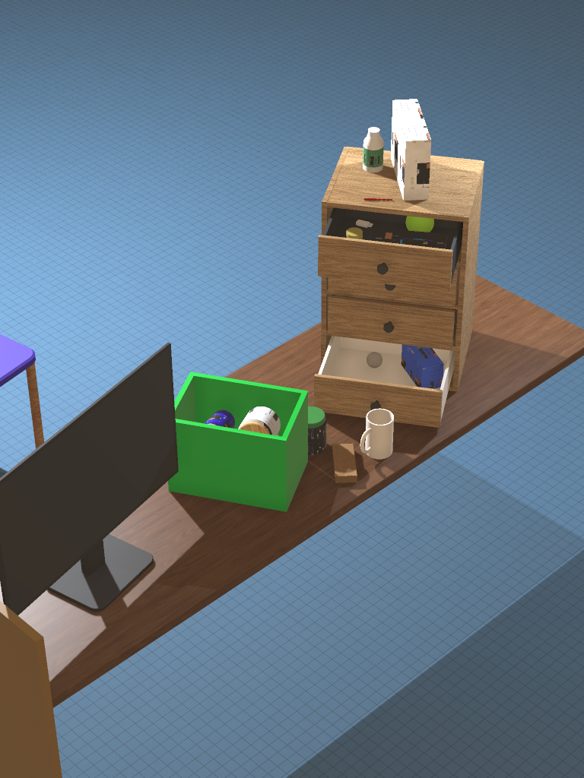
Camera-to-mug at (x=378, y=434) range? Round it. Answer in a sentence. In this image, the depth of the mug at (x=378, y=434) is roughly 4.2 metres.
depth check: the spot at (x=16, y=473) vs the bottle at (x=372, y=151), which is farther
Answer in a sentence. In terms of distance to the camera, between the spot at (x=16, y=473) and the bottle at (x=372, y=151) the larger belongs to the bottle at (x=372, y=151).
Estimate depth: the box at (x=423, y=366). Round it. Answer in a sentence. Relative to the camera, the box at (x=423, y=366) sits at a depth of 4.4 metres.
Could you estimate how far the spot at (x=286, y=560) is from the camera? Round it. Answer in a sentence. In camera coordinates, the spot at (x=286, y=560) has a depth of 4.9 metres.
I need to know which is nearer the camera, the spot at (x=436, y=457) or the spot at (x=296, y=478). Answer in a sentence. Looking at the spot at (x=436, y=457) and the spot at (x=296, y=478), the camera sits closer to the spot at (x=296, y=478).
How far does the camera sit from the ball at (x=374, y=359)? Round it. Answer in a sentence. The ball at (x=374, y=359) is at a depth of 4.5 metres.
The spot at (x=330, y=755) is how far from the camera? Round it. Answer in a sentence. Measured from the camera, the spot at (x=330, y=755) is 4.3 metres away.
Estimate, in the real 3D scene, the distance from the spot at (x=442, y=185) to the ball at (x=374, y=359). Round it. Answer in a sentence. Between the spot at (x=442, y=185) and the ball at (x=374, y=359), the distance is 0.5 metres.
